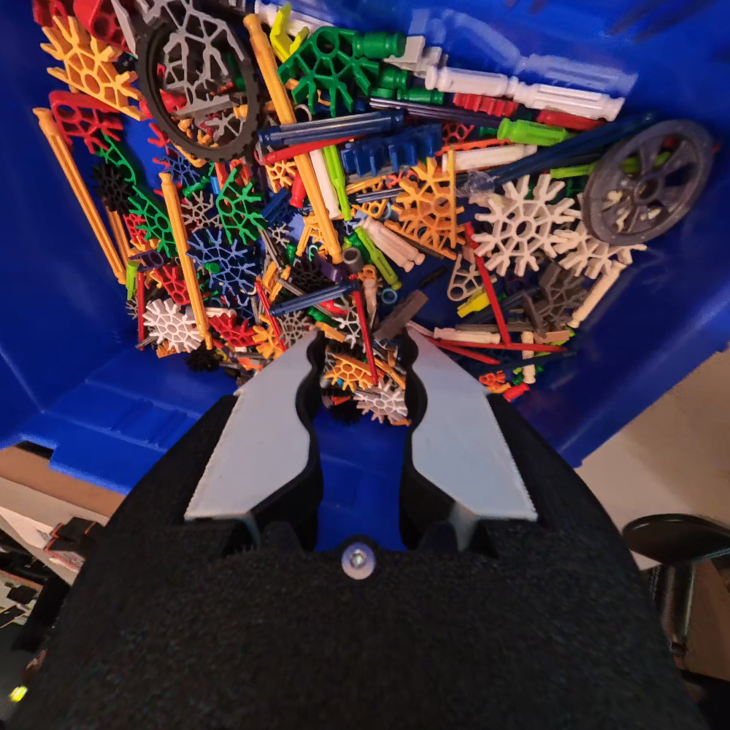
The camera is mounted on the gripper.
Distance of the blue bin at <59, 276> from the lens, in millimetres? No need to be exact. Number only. 163
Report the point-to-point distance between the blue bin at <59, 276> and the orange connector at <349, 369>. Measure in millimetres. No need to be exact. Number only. 163
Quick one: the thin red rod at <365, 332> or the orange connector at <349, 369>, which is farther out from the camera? orange connector
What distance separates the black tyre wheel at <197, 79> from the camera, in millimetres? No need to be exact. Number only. 117
